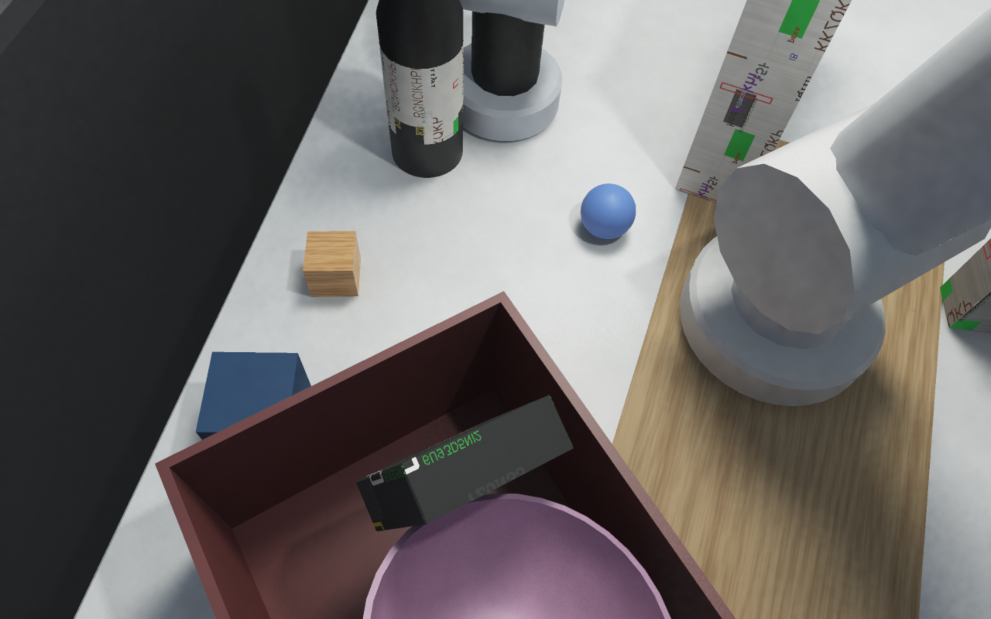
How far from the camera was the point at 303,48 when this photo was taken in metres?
0.937

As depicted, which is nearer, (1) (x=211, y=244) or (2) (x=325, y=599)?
(2) (x=325, y=599)

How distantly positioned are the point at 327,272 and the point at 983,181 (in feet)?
1.280

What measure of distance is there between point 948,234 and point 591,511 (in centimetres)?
24.1

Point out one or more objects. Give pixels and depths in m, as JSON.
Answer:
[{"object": "box", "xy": [464, 466], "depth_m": 0.330}, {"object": "ball", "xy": [608, 210], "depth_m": 0.562}]

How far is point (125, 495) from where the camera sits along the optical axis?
0.734 m

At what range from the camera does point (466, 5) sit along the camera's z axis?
1.809ft

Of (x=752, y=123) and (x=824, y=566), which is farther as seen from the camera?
(x=752, y=123)

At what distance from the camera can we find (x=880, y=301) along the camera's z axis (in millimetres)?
535

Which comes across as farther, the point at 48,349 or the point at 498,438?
the point at 48,349

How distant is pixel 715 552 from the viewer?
47.4 centimetres

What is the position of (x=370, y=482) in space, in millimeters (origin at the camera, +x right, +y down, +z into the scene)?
(-60, 83, 361)

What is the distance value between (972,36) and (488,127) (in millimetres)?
376

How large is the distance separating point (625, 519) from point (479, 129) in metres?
0.363

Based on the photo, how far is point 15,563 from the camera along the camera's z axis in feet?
1.933

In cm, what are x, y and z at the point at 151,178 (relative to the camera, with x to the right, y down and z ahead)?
(-30.4, -11.6, 66.4)

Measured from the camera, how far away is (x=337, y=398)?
40.7 centimetres

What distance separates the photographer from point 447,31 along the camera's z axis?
505 millimetres
